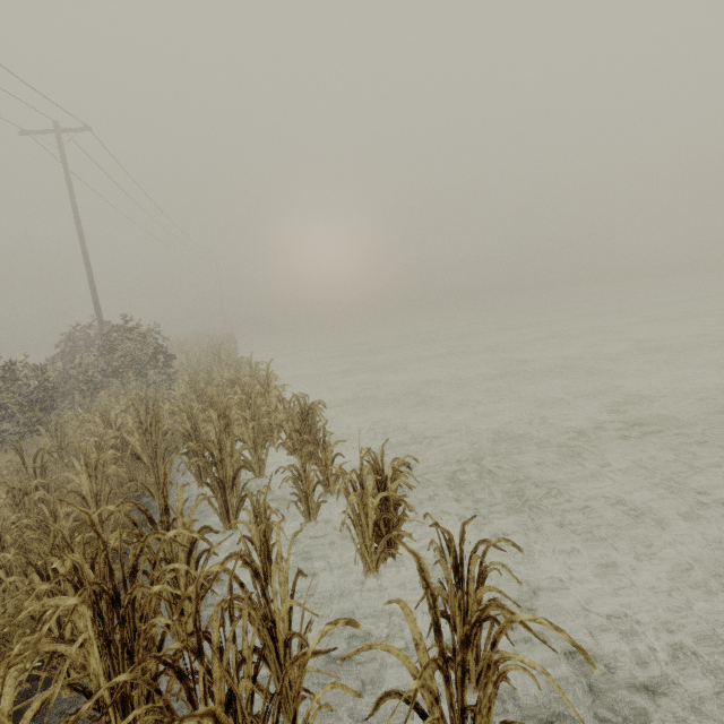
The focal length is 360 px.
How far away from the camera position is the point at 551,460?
6266 mm

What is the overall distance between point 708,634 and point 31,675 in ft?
20.2

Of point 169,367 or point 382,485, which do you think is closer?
point 382,485

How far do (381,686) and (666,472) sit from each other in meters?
5.18

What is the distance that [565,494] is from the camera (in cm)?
527

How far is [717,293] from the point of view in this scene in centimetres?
2477

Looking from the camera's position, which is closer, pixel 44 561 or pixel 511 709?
pixel 511 709

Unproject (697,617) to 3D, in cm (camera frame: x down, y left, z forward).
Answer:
(230, -302, 326)

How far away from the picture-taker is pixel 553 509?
4.98 meters

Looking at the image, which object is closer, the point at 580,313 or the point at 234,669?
the point at 234,669

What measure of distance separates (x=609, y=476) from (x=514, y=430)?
2241mm

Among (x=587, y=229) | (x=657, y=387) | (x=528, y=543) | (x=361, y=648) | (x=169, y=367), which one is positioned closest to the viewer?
(x=361, y=648)

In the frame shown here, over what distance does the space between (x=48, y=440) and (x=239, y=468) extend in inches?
207

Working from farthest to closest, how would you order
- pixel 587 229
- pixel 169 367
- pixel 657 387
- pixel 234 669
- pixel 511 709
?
pixel 587 229 → pixel 169 367 → pixel 657 387 → pixel 511 709 → pixel 234 669

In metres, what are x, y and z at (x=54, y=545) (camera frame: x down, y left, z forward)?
(1.55, 2.59, 3.05)

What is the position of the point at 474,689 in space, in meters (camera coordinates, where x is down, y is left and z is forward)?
(2.54, -0.87, 2.80)

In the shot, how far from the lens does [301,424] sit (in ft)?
22.4

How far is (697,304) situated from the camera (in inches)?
835

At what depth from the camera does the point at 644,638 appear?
3.14 meters

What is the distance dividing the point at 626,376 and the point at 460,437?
603 centimetres

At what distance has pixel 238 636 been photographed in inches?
144

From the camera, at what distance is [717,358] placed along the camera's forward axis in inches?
421
